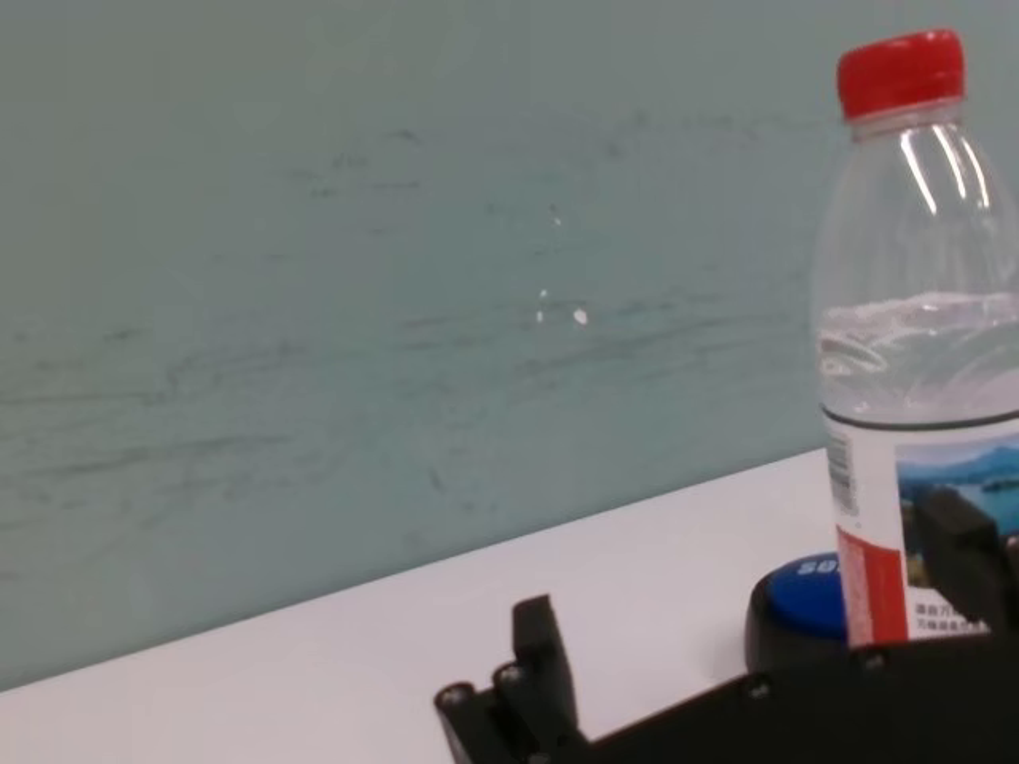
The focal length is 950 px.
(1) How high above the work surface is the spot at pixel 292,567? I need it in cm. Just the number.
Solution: 1.9
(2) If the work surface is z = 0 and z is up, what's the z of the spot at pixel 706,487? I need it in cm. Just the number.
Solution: 0.0
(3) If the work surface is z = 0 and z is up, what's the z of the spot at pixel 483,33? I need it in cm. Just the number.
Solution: 28.5
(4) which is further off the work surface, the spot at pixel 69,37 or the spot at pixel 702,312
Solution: spot at pixel 69,37
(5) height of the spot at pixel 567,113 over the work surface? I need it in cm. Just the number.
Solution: 23.9
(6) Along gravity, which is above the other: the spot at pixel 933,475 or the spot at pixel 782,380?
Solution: spot at pixel 933,475
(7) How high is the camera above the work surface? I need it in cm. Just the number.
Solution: 21.1
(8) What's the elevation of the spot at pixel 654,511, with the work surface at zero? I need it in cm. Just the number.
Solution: 0.0
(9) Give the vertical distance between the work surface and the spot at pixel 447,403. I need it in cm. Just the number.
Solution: 8.9
